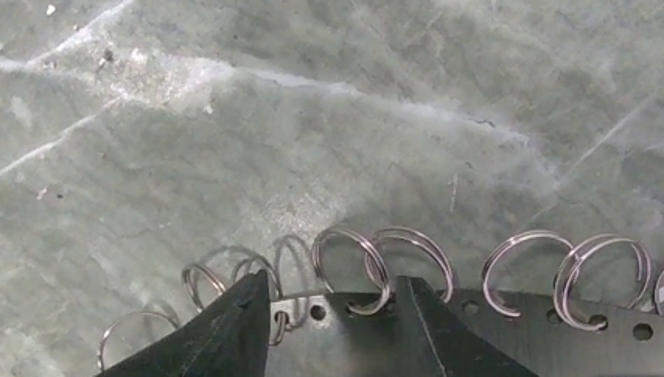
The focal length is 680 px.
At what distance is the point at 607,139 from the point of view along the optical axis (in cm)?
14.6

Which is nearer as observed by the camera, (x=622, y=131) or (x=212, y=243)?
(x=622, y=131)

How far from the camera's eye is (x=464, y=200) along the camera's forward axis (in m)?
0.157

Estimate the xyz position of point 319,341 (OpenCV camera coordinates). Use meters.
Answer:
(-0.003, 0.039, 0.173)

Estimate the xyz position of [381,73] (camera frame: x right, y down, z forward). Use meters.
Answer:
(0.012, -0.027, 0.159)

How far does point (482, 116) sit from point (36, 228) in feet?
0.421

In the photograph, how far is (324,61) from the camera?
162 mm

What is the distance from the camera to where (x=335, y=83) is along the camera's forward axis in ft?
0.533

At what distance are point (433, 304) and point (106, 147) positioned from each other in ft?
0.352

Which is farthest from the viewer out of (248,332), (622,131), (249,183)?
(249,183)

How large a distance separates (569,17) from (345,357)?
97mm

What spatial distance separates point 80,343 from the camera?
0.196 metres

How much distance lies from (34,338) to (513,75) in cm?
15.5

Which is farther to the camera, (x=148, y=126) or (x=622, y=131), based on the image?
(x=148, y=126)

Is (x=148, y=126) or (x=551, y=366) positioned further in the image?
(x=148, y=126)

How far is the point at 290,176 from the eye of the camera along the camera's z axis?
0.556 feet

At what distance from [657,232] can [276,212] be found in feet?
0.295

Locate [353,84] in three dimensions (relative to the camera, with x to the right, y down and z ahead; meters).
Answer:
(0.005, -0.024, 0.161)

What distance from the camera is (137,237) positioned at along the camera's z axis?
18.5 cm

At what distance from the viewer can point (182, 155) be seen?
0.581ft

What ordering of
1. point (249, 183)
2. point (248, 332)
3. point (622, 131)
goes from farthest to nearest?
point (249, 183), point (622, 131), point (248, 332)

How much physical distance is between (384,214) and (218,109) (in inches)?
1.96

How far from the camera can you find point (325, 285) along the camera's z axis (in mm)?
171
